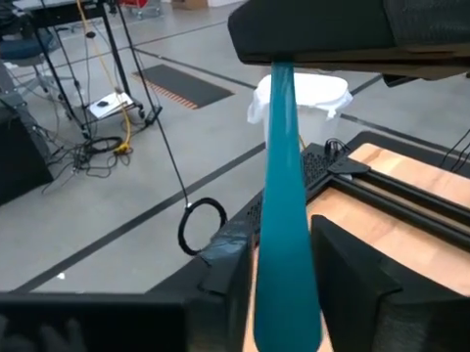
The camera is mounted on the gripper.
To bring the fingertips to the light-blue handle, the gripper must move 3 millimetres left, 4 millimetres down and 31 millimetres back.
